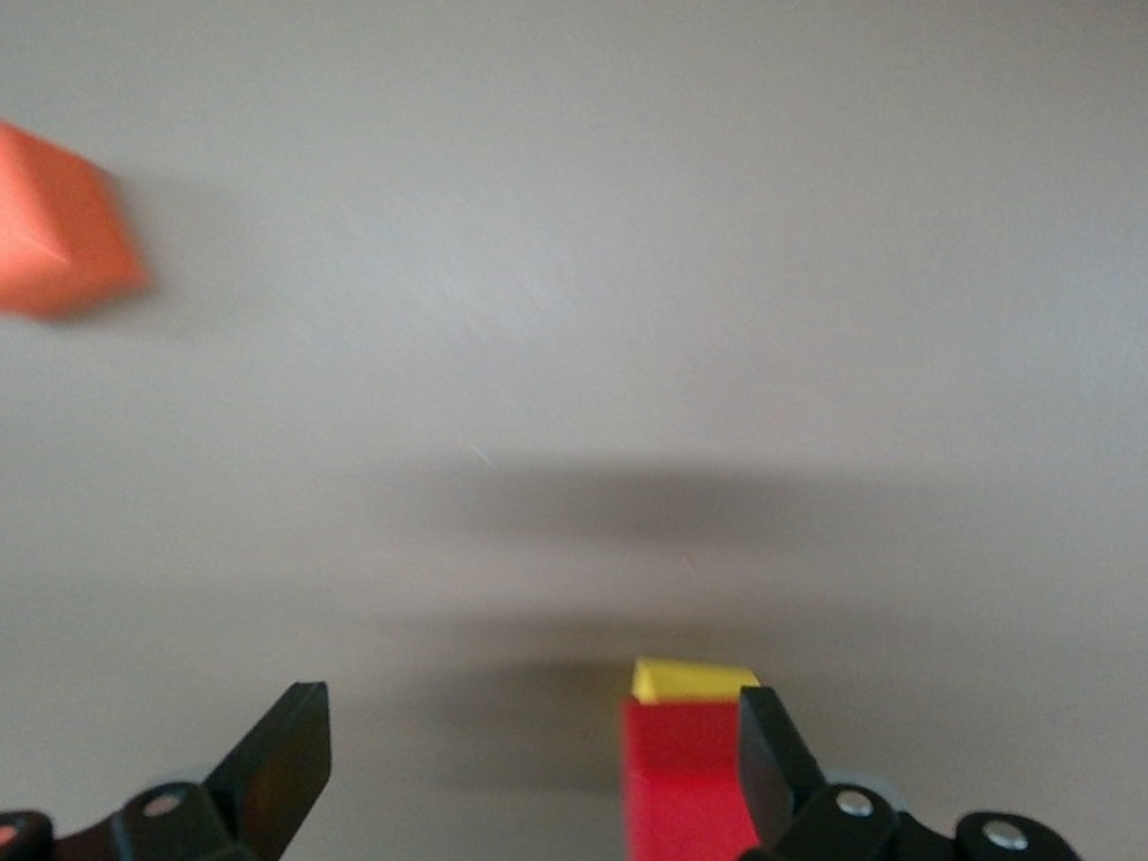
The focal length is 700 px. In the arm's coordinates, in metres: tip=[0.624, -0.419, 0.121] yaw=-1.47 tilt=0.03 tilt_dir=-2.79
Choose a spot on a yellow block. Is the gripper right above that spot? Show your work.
Yellow block: pixel (664, 680)
Spot straight below the gripper: (553, 551)
Error right in the image ≈ 0.045 m
Error up in the image ≈ -0.051 m
Image right, in the arm's axes = (cos(yaw), sin(yaw)) = (cos(-1.47), sin(-1.47)) = (0.101, -0.995)
Image up, in the arm's axes = (-sin(yaw), cos(yaw)) = (0.995, 0.101)
Move = error right × image right + error up × image up = 0.045 × (0.101, -0.995) + (-0.051) × (0.995, 0.101) = (-0.046, -0.050) m
Goal = tip + move = (0.624, -0.419) + (-0.046, -0.050) = (0.578, -0.469) m
Distance to move = √((-0.046)² + (-0.050)²) = 0.068 m
Lined up (within 0.02 m)? 0.068 ≥ 0.02, so no
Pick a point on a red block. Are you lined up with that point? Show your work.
Red block: pixel (687, 815)
Spot straight below the gripper: (553, 551)
Error right in the image ≈ 0.042 m
Error up in the image ≈ -0.058 m
Image right, in the arm's axes = (cos(yaw), sin(yaw)) = (cos(-1.47), sin(-1.47)) = (0.101, -0.995)
Image up, in the arm's axes = (-sin(yaw), cos(yaw)) = (0.995, 0.101)
Move = error right × image right + error up × image up = 0.042 × (0.101, -0.995) + (-0.058) × (0.995, 0.101) = (-0.053, -0.048) m
Goal = tip + move = (0.624, -0.419) + (-0.053, -0.048) = (0.571, -0.467) m
Distance to move = √((-0.053)² + (-0.048)²) = 0.072 m
Lined up (within 0.02 m)? 0.072 ≥ 0.02, so no
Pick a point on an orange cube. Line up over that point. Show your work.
Orange cube: pixel (69, 259)
Spot straight below the gripper: (553, 551)
Error right in the image ≈ -0.161 m
Error up in the image ≈ 0.118 m
Image right, in the arm's axes = (cos(yaw), sin(yaw)) = (cos(-1.47), sin(-1.47)) = (0.101, -0.995)
Image up, in the arm's axes = (-sin(yaw), cos(yaw)) = (0.995, 0.101)
Move = error right × image right + error up × image up = -0.161 × (0.101, -0.995) + 0.118 × (0.995, 0.101) = (0.101, 0.172) m
Goal = tip + move = (0.624, -0.419) + (0.101, 0.172) = (0.725, -0.247) m
Distance to move = √(0.101² + 0.172²) = 0.199 m
Lined up before the move (within 0.02 m)? 0.199 ≥ 0.02, so no
